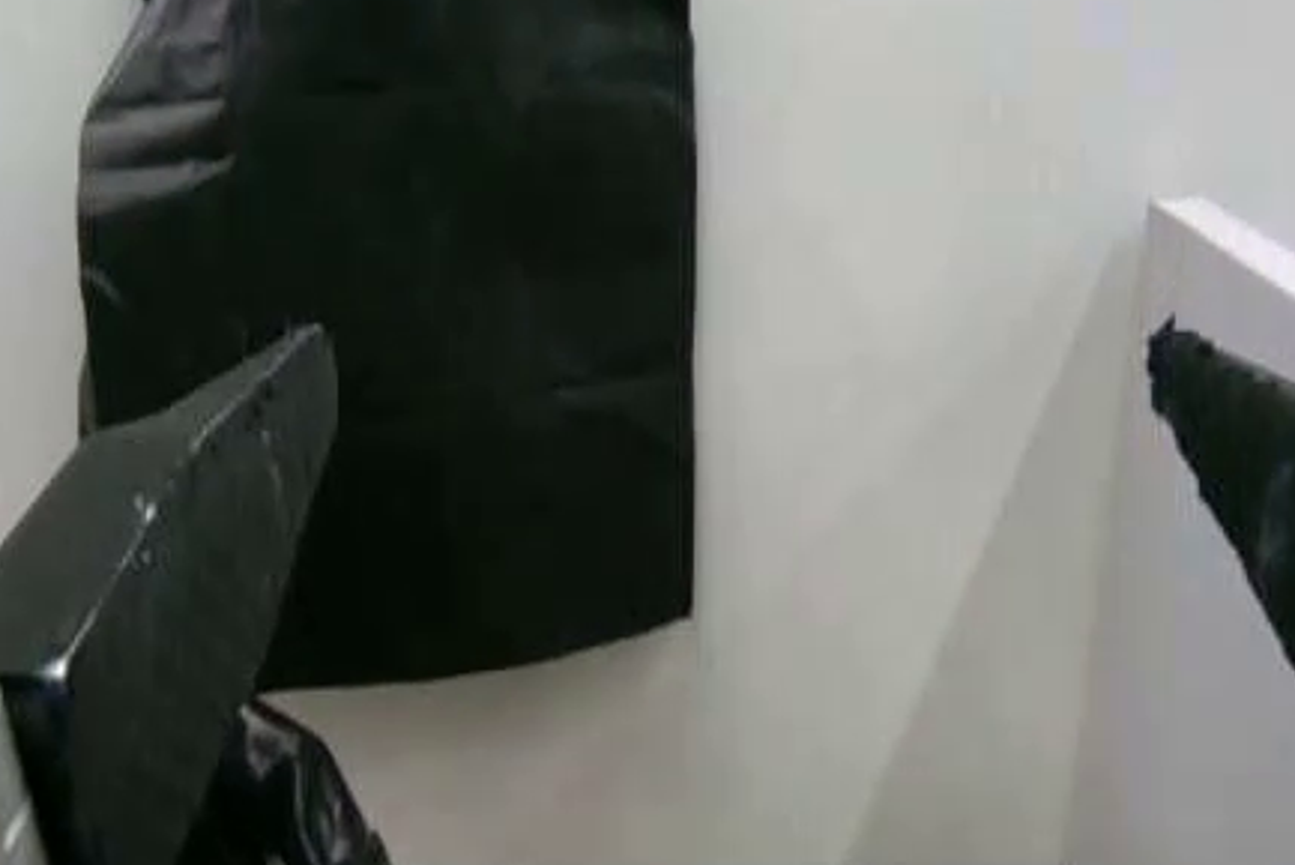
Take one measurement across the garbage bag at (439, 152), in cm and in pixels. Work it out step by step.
Physical size: about 30.7 cm
Edge pixels: (82, 152), (692, 152)
Size in the image = 692 - 82 = 610 px
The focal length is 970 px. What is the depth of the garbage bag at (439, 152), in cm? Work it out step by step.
Distance = focal length * physical size / size in the image = 970 * 30.7 / 610 = 48.8 cm
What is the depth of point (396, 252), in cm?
48.7
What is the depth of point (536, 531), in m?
0.551
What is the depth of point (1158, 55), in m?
0.545
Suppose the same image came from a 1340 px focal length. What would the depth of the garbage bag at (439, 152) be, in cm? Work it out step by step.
Distance = focal length * physical size / size in the image = 1340 * 30.7 / 610 = 67.4 cm
